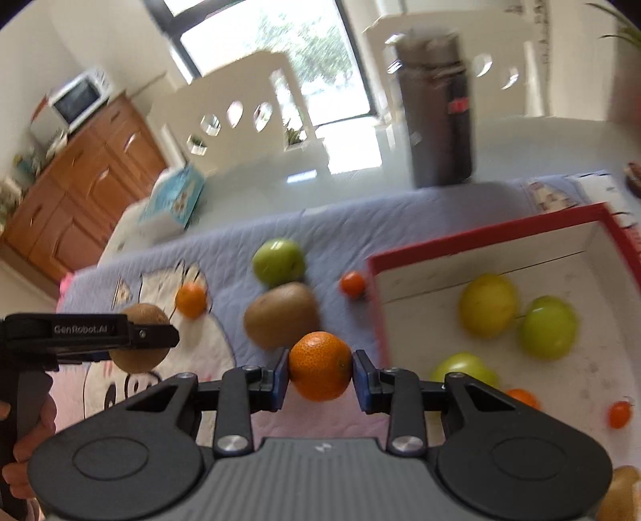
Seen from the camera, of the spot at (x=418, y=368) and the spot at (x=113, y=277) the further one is the spot at (x=113, y=277).
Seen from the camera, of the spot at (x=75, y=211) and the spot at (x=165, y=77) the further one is the spot at (x=165, y=77).
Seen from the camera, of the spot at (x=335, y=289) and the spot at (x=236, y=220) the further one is the spot at (x=236, y=220).
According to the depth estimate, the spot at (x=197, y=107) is 54 cm from the camera.
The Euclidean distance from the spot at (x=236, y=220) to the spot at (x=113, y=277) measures 24 cm.
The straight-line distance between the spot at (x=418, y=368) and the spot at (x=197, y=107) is 66 cm.
